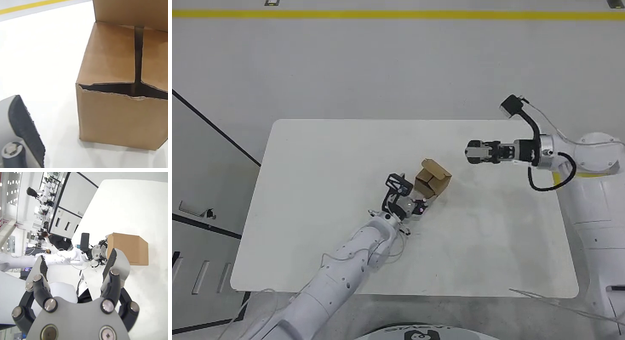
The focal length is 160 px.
The picture puts the surface at (58, 100) at a depth of 20 cm.
The surface at (36, 113) is at a depth of 19 cm.
From the lens, the surface at (37, 96) is about 21 cm away.
From the lens, the surface at (146, 104) is about 10 cm away.
The surface at (116, 94) has a depth from the camera of 11 cm.
